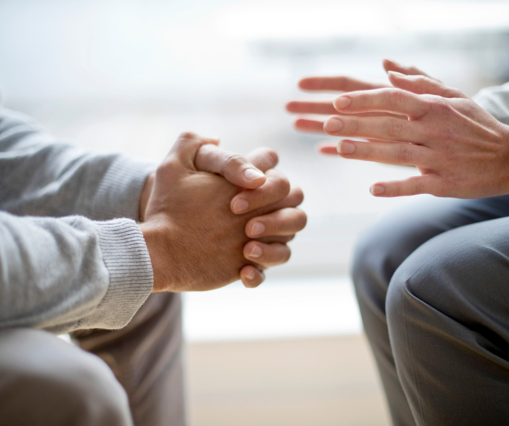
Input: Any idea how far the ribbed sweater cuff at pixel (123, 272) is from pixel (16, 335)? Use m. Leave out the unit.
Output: 0.110
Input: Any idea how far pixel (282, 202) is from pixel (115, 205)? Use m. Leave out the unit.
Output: 0.187
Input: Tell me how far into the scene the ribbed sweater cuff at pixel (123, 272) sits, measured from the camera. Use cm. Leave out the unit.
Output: 52.0
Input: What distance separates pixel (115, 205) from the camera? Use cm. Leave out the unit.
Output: 67.7
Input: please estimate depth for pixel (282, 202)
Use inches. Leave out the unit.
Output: 26.6
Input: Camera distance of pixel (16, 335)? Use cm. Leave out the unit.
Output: 43.4
